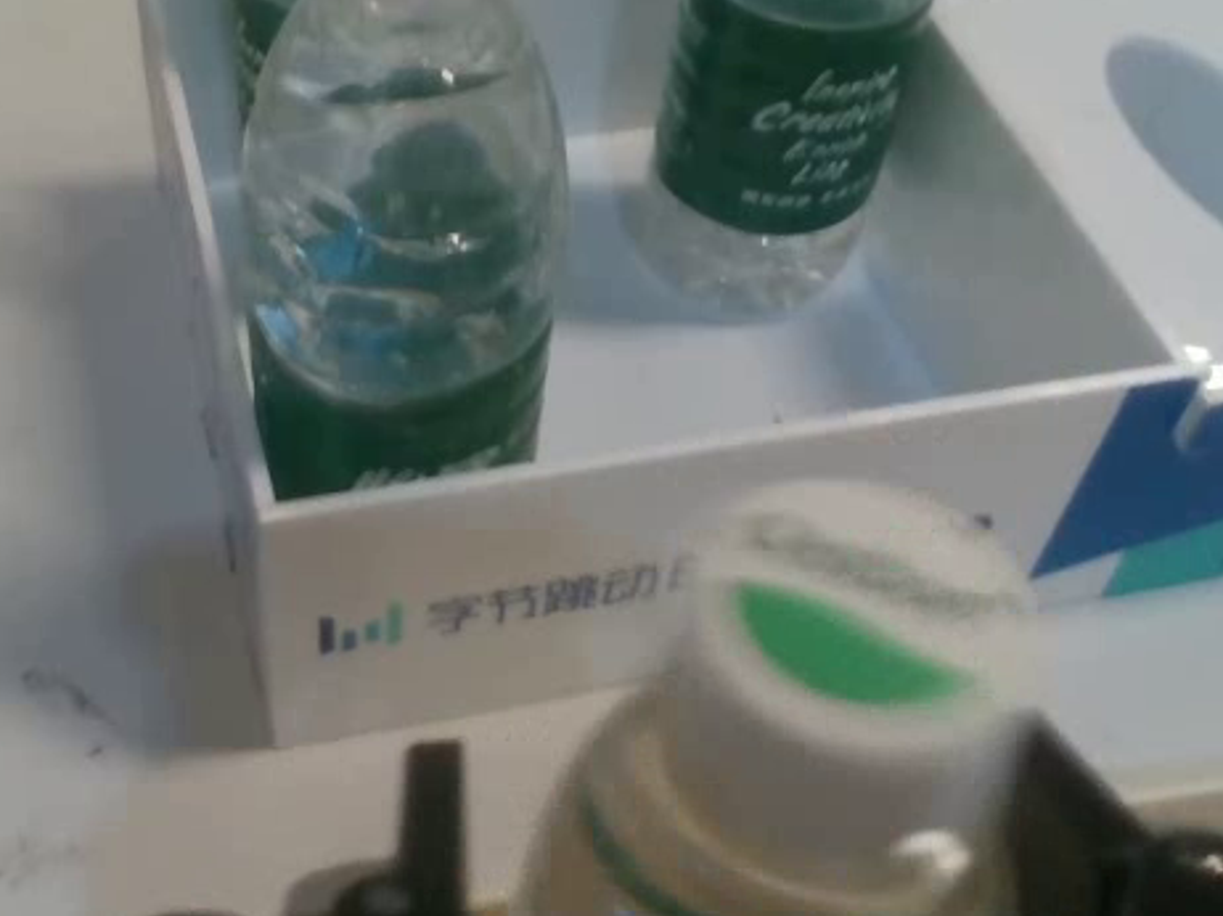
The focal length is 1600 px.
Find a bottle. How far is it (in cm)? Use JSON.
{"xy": [403, 157], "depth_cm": 25.7}
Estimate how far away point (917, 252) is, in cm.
42.7
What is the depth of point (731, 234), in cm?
41.7
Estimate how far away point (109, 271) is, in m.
0.447
